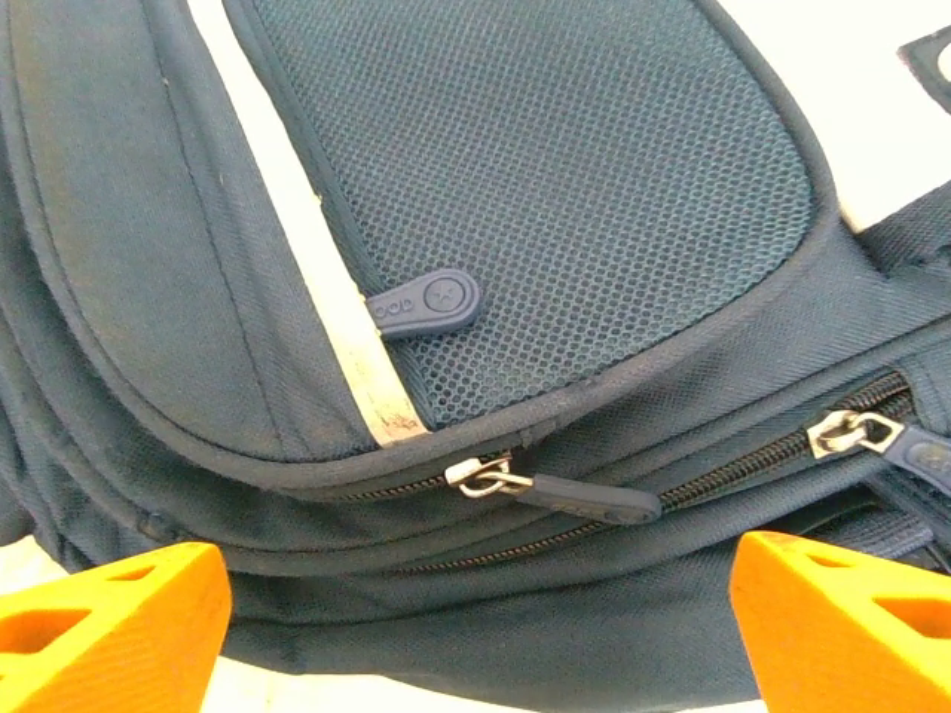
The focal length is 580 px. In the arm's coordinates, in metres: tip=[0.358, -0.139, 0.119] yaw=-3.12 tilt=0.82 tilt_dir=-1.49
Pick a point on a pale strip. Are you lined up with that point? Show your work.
Pale strip: pixel (384, 404)
Where the gripper would land, going straight down: (490, 567)
Error right in the image ≈ -0.018 m
Error up in the image ≈ 0.029 m
Image right, in the arm's axes = (cos(yaw), sin(yaw)) = (cos(-3.12), sin(-3.12)) = (-1.000, -0.022)
Image up, in the arm's axes = (-sin(yaw), cos(yaw)) = (0.022, -1.000)
Move = error right × image right + error up × image up = -0.018 × (-1.000, -0.022) + 0.029 × (0.022, -1.000) = (0.019, -0.029) m
Goal = tip + move = (0.358, -0.139) + (0.019, -0.029) = (0.377, -0.168) m
Length of the move = √(0.019² + (-0.029)²) = 0.035 m
Lined up (within 0.02 m)? 0.035 ≥ 0.02, so no
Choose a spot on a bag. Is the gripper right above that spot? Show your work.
Bag: pixel (572, 196)
Where the gripper would land, going straight down: (490, 567)
Error right in the image ≈ 0.021 m
Error up in the image ≈ 0.075 m
Image right, in the arm's axes = (cos(yaw), sin(yaw)) = (cos(-3.12), sin(-3.12)) = (-1.000, -0.022)
Image up, in the arm's axes = (-sin(yaw), cos(yaw)) = (0.022, -1.000)
Move = error right × image right + error up × image up = 0.021 × (-1.000, -0.022) + 0.075 × (0.022, -1.000) = (-0.019, -0.075) m
Goal = tip + move = (0.358, -0.139) + (-0.019, -0.075) = (0.339, -0.214) m
Length of the move = √((-0.019)² + (-0.075)²) = 0.077 m
Lined up (within 0.02 m)? 0.077 ≥ 0.02, so no
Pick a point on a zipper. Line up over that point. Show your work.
Zipper: pixel (867, 416)
Where the gripper would land, going straight down: (490, 567)
Error right in the image ≈ 0.087 m
Error up in the image ≈ 0.031 m
Image right, in the arm's axes = (cos(yaw), sin(yaw)) = (cos(-3.12), sin(-3.12)) = (-1.000, -0.022)
Image up, in the arm's axes = (-sin(yaw), cos(yaw)) = (0.022, -1.000)
Move = error right × image right + error up × image up = 0.087 × (-1.000, -0.022) + 0.031 × (0.022, -1.000) = (-0.086, -0.033) m
Goal = tip + move = (0.358, -0.139) + (-0.086, -0.033) = (0.272, -0.172) m
Length of the move = √((-0.086)² + (-0.033)²) = 0.092 m
Already lined up (within 0.02 m)? 0.092 ≥ 0.02, so no
